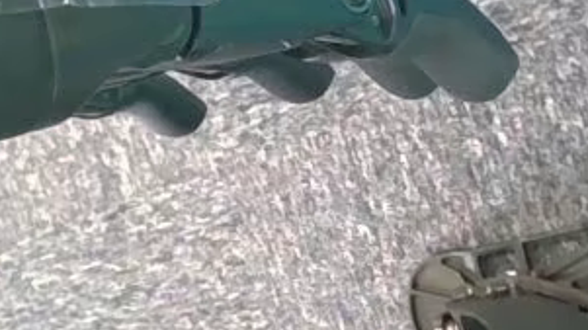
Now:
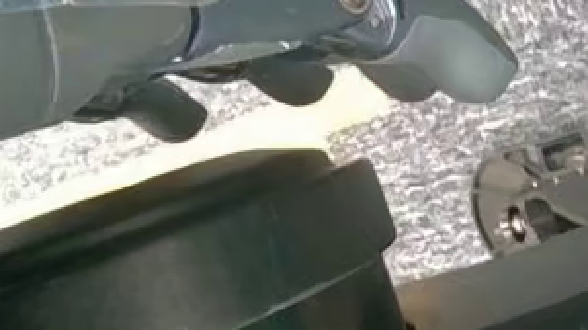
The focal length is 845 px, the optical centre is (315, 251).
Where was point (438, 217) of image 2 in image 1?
[380, 312]
